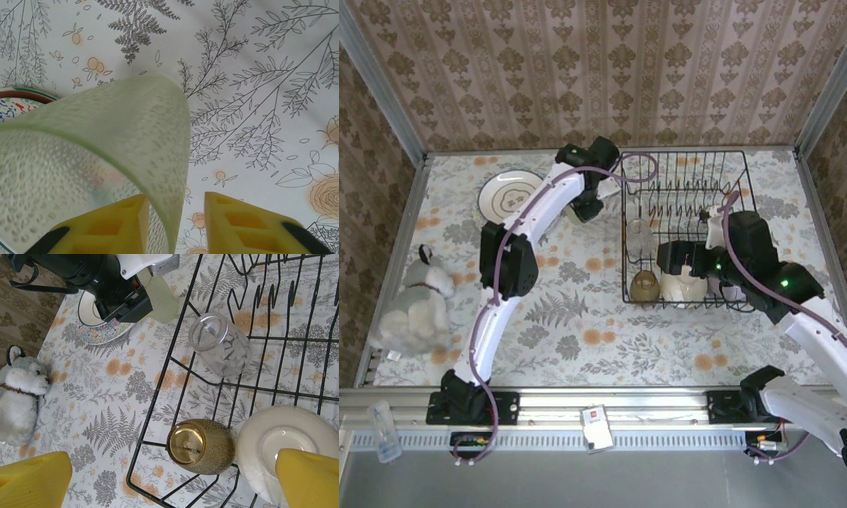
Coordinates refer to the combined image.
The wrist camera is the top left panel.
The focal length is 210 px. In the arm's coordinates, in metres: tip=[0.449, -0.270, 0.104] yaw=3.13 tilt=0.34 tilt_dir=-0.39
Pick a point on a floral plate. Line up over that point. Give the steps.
Floral plate: at (21, 95)
Where the gripper would land: (206, 136)
Error right in the picture ≈ -0.169 m
Error up in the picture ≈ 0.033 m
Picture right, in the arm's axes = (cos(yaw), sin(yaw)) = (cos(3.13), sin(3.13)) = (-1.000, 0.012)
Picture up, in the arm's axes = (-sin(yaw), cos(yaw)) = (-0.012, -1.000)
Move = error right * picture right + error up * picture up = -0.169 * (-1.000, 0.012) + 0.033 * (-0.012, -1.000) = (0.169, -0.035) m
New position = tip + move = (0.449, -0.270) + (0.169, -0.035) = (0.618, -0.305) m
Distance to move = sqrt(0.169^2 + (-0.035)^2) = 0.173 m
Lined up to begin with (within 0.02 m)? 0.173 >= 0.02, so no
